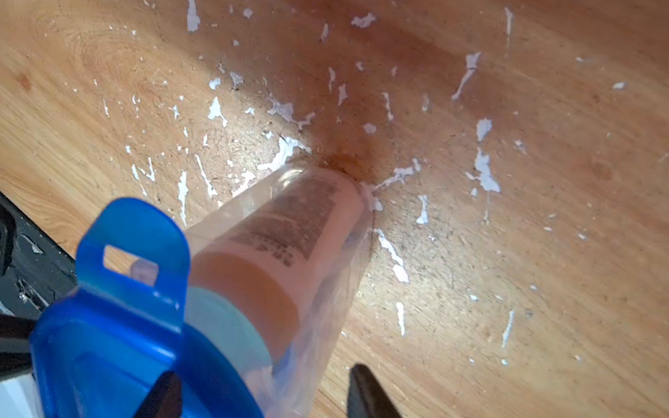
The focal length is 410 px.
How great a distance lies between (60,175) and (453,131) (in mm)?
293

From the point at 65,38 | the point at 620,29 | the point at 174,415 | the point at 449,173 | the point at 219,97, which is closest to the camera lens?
the point at 174,415

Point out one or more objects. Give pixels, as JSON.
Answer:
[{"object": "clear cup", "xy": [302, 256]}]

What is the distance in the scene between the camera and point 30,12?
0.254m

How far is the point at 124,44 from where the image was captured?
238 mm

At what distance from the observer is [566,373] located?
22.6 centimetres

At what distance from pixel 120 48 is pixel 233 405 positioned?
231 mm

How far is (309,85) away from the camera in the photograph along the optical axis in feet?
0.699

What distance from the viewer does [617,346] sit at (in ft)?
0.705

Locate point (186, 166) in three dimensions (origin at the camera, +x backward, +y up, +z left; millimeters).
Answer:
(-256, 26, 99)

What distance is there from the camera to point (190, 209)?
266 millimetres

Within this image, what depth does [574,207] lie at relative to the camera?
0.199 metres

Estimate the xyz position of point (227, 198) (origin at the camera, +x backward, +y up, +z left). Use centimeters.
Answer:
(-25.4, 0.7, 7.0)

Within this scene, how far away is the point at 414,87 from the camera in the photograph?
19.9 centimetres

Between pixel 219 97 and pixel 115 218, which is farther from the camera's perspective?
pixel 219 97

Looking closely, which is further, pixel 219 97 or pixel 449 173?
pixel 219 97

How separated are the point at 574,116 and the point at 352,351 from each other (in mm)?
165
